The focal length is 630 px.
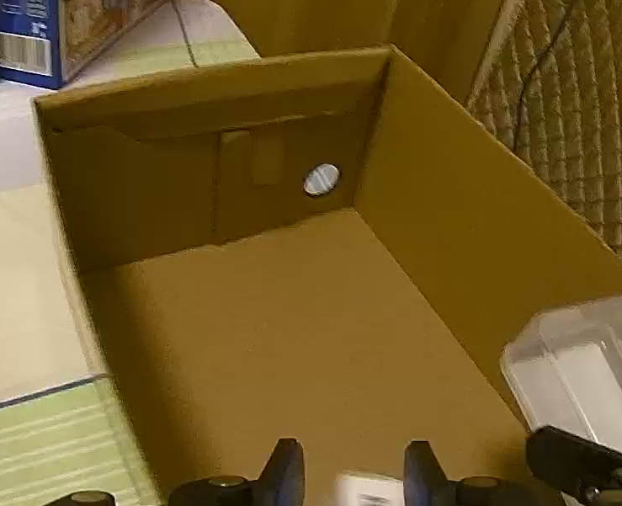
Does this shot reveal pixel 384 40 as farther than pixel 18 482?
Yes

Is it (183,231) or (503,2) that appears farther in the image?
(503,2)

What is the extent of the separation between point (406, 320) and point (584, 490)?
0.749 feet

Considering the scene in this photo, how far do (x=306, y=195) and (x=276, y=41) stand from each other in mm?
416

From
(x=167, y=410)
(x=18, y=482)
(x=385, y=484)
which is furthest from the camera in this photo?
(x=167, y=410)

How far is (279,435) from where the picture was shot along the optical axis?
320mm

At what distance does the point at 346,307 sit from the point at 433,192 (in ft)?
0.292

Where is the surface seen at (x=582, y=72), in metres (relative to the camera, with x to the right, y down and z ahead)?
(0.336, -0.233, 0.717)

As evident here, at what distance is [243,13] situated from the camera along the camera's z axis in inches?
28.08

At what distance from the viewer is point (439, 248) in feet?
1.239

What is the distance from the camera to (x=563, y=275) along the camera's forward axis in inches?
11.39

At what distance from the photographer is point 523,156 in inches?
32.31

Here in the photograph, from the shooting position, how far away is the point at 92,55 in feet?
1.787

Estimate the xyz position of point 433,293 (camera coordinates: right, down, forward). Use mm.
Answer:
(77, 25, 394)

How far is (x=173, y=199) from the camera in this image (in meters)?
0.364

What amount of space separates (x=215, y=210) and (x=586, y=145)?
54.1cm

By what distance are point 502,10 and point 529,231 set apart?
2.357 feet

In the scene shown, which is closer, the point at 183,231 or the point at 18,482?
the point at 18,482

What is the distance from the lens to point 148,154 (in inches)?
13.09

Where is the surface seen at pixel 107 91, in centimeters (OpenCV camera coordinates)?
(-10.1, -8.1, 29.4)

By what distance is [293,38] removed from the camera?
2.546 ft

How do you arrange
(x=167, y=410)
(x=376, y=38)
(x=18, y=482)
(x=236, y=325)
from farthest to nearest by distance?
(x=376, y=38) > (x=236, y=325) > (x=167, y=410) > (x=18, y=482)

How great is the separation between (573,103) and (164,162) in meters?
0.588
